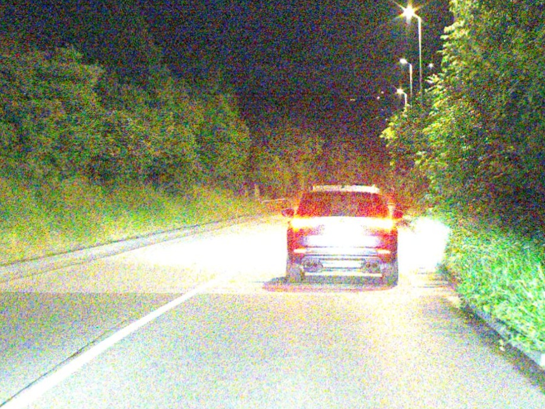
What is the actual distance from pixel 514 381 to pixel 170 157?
173 ft

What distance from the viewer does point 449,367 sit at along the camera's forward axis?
61.1 ft

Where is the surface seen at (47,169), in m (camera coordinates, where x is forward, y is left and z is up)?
(53.63, 5.55, 0.86)

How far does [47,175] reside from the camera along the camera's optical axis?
53.7 metres

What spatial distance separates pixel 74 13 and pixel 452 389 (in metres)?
57.6

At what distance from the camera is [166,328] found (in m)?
23.6

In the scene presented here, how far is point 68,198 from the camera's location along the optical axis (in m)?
50.4

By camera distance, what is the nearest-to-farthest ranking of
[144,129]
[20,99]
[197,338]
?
[197,338], [20,99], [144,129]

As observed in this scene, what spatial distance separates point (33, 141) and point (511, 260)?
28.4 metres

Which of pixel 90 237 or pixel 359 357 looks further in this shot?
pixel 90 237

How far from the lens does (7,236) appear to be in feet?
129

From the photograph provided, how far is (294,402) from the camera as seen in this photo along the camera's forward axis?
15.5 meters

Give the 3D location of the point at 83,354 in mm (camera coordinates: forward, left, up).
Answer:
(19634, 1710, -1349)

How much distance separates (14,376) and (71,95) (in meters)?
35.1

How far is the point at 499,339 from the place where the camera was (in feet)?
72.7

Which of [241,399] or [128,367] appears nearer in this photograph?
[241,399]

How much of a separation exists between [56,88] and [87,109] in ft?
4.92

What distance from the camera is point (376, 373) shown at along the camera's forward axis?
1789cm

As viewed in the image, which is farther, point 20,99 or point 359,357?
point 20,99

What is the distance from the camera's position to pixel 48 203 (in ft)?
150

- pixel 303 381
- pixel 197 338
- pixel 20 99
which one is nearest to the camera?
pixel 303 381

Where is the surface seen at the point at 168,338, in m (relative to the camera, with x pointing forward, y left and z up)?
(21.77, 1.04, -1.34)

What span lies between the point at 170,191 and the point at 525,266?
49.1m
